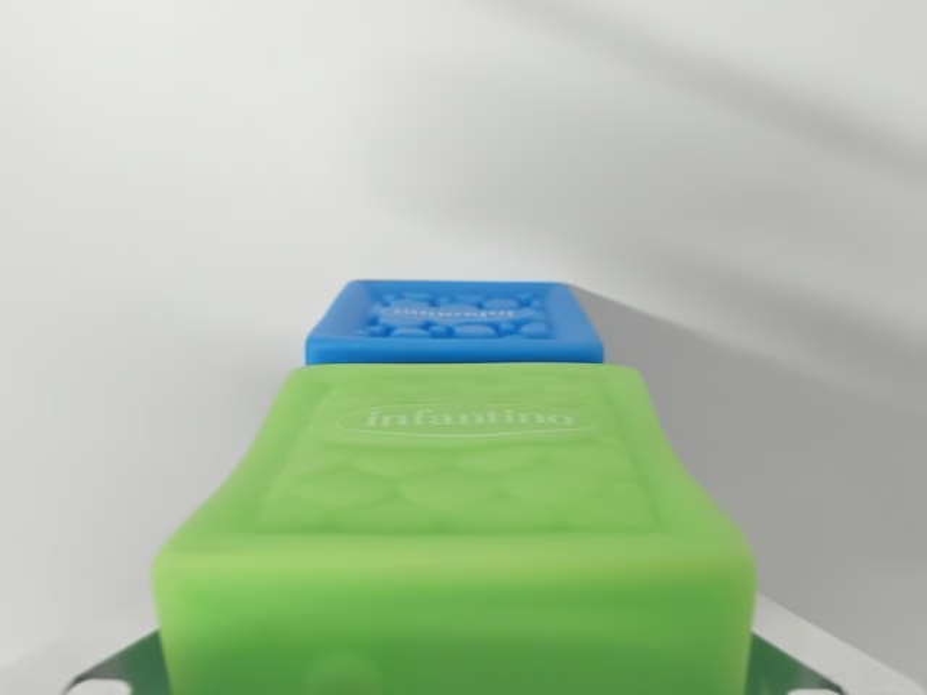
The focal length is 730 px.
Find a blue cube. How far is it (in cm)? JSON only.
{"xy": [381, 319], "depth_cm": 14.5}
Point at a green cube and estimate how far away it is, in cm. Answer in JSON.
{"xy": [503, 585], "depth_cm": 7.3}
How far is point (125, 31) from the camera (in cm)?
15.9
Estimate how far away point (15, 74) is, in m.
0.161
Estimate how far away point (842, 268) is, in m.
0.174
